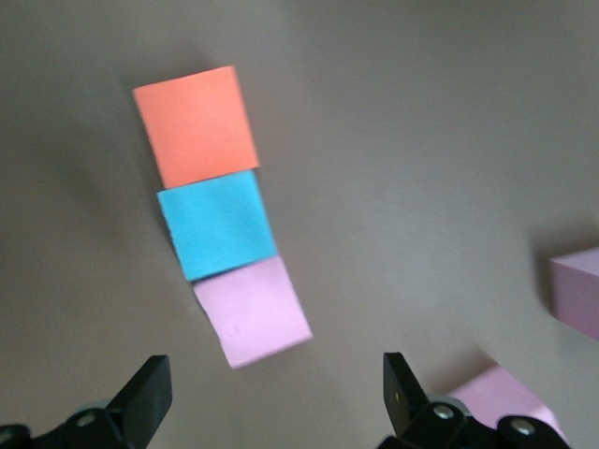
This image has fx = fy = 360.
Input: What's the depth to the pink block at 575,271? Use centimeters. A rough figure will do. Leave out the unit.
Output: 30
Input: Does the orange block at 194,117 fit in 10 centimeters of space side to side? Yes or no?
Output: Yes.
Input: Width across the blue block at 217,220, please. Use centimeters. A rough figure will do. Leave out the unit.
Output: 6
